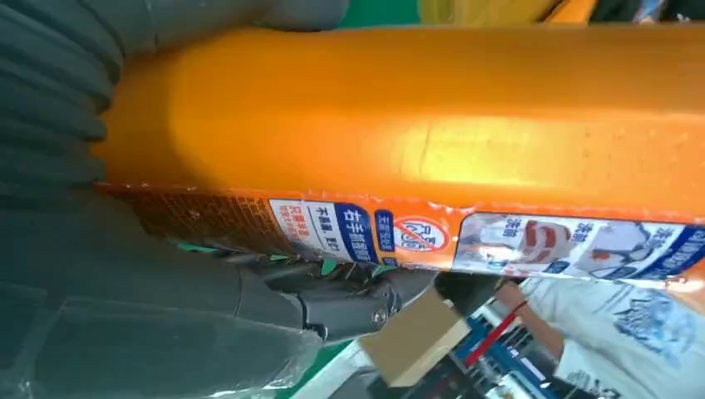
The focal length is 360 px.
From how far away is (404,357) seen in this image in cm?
78.5

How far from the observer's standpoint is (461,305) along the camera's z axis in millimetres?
843
